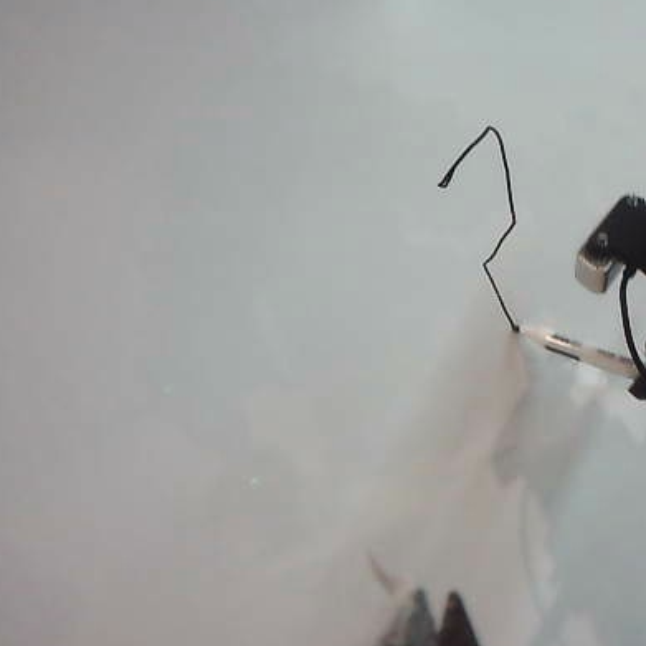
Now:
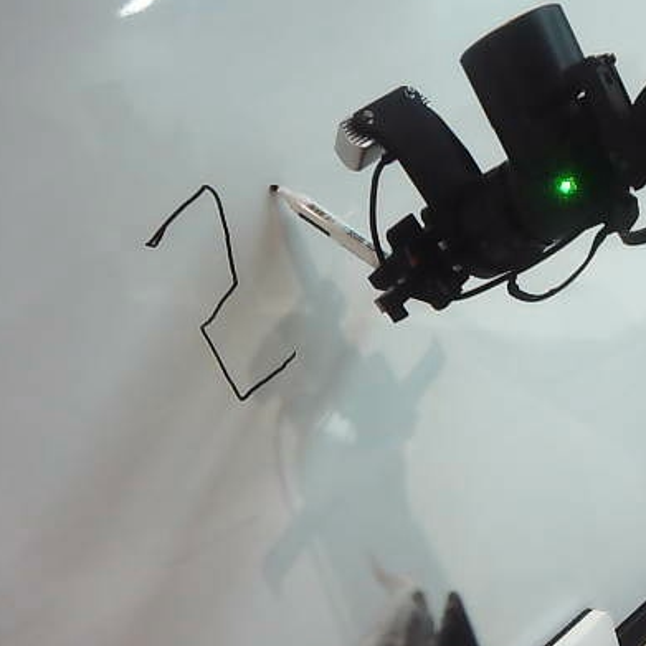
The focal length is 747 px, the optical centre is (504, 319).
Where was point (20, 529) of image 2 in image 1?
[335, 438]
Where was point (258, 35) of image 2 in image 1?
out of view
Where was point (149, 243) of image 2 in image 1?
[438, 184]
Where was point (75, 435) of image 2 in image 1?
[378, 359]
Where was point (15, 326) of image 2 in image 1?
[331, 260]
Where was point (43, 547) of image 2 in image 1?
[353, 456]
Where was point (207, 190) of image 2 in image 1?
[488, 132]
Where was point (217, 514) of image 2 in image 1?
[494, 440]
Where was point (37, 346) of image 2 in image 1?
[348, 278]
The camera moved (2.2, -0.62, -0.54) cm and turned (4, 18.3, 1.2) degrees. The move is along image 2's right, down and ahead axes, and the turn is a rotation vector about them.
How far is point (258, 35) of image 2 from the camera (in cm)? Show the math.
Same point in image 1: out of view, so can't triangulate
Estimated depth ≈ 53.0 cm
